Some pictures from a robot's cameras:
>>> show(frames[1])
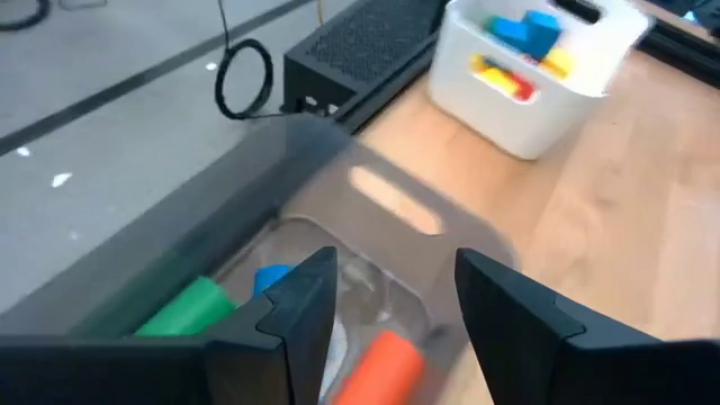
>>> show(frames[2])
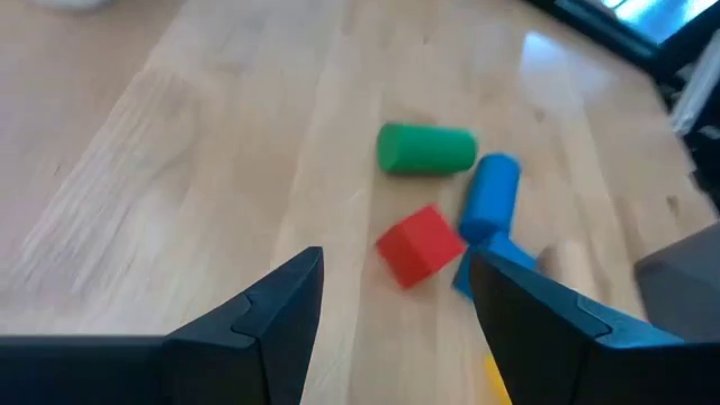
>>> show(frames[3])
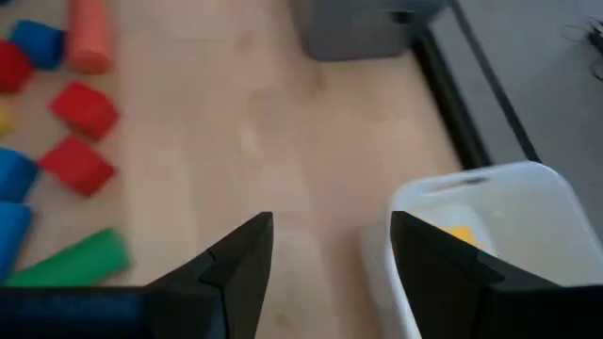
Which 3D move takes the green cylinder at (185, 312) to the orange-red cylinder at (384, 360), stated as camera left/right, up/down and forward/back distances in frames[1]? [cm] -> 9.4 cm right, 2.5 cm down, 0.6 cm forward
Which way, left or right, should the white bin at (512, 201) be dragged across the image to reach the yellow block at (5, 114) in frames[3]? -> Left
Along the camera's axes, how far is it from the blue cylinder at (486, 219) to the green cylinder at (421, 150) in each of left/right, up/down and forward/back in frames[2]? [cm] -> 3.7 cm left, 4.2 cm up, 0.9 cm forward
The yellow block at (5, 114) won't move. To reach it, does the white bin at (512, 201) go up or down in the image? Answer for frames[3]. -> Up
